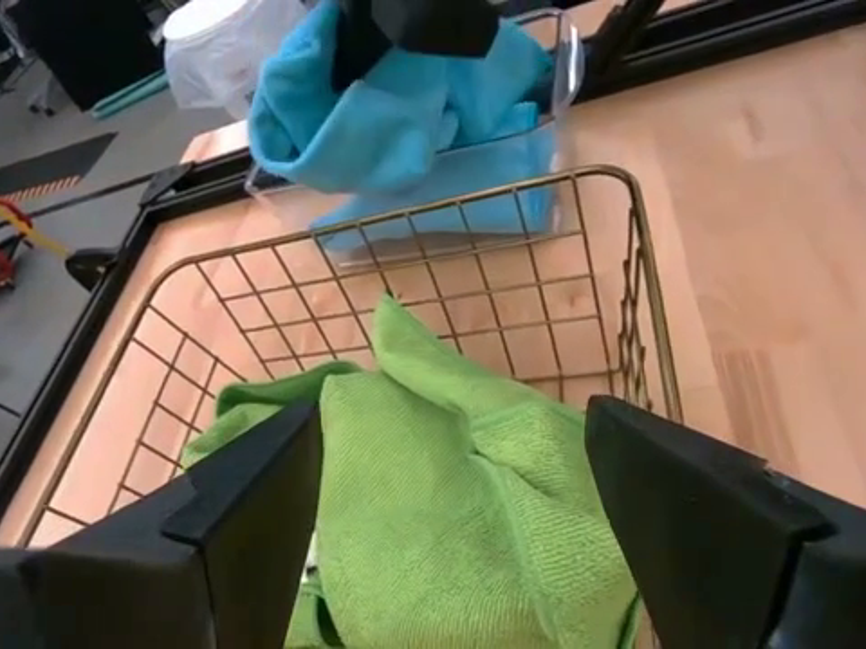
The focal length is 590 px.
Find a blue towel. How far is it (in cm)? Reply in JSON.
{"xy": [354, 141], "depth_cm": 34.3}
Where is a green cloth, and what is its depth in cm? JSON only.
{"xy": [471, 556], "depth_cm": 24.8}
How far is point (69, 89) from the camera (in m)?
4.02
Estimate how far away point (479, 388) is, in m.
0.28
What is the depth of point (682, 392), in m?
0.32
